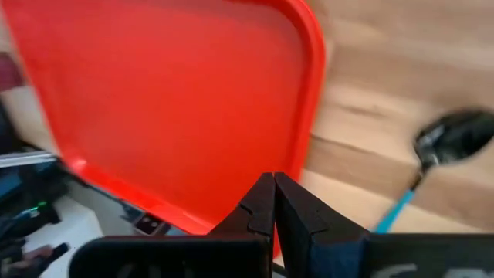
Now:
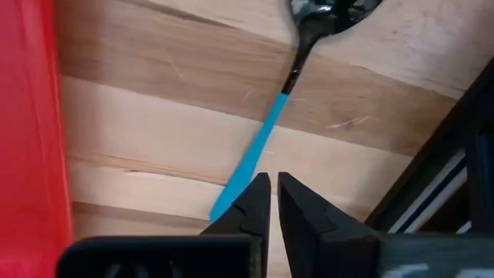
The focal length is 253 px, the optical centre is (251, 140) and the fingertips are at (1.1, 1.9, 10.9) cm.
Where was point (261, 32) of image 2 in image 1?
[398, 158]
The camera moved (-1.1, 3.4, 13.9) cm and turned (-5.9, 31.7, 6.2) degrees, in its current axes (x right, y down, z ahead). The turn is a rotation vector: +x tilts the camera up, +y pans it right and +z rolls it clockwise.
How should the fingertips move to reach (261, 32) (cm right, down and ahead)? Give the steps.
Same point in image 1: (398, 158)
Lens distortion: small
Without the rotation = (398, 158) rotated by (5.9, -31.7, -6.2) degrees = (244, 124)
Shift in y = 124 - 32 = 92 px
Pixels from centre = 124 - 140 = -16 px
Depth = (focal length * move down - pixels from centre * move ahead) / shift = (253 * 3.4 - (-16) * 13.9) / 92 = (860.2 - (-222.4)) / 92 = 1082.6 / 92 = 11.8 cm
Right of the camera = (x - centre x) * depth / focal length = (261 - 251) * 11.8 / 253 = 0.5 cm
Down from the camera = (y - centre y) * depth / focal length = (32 - 140) * 11.8 / 253 = -5.0 cm
Offset = (right, down, depth) - fingertips = (0.5, -5.0, 11.8) - (1.1, 1.9, 10.9) = (-0.6, -6.9, 0.9) cm
Between the fingers? no
